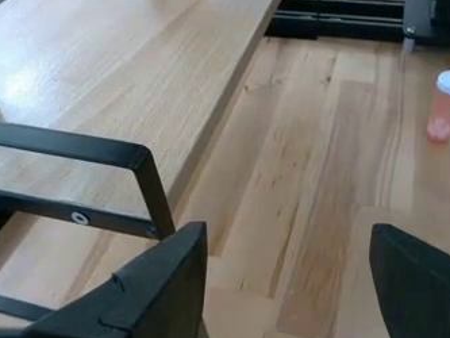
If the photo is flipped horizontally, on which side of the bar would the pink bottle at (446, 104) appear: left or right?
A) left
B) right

A

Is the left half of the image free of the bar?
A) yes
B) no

B

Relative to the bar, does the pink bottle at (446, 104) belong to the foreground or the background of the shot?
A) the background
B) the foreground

A

